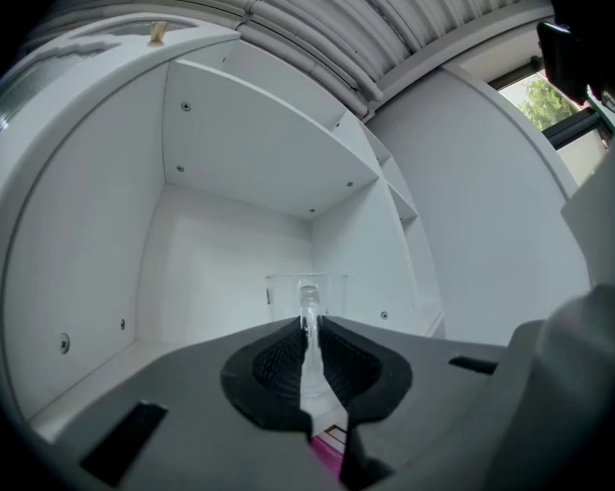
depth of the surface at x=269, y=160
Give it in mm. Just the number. 239
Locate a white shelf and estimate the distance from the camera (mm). x=226, y=168, 242mm
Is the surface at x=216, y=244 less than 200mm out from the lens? no
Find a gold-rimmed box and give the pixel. gold-rimmed box not visible
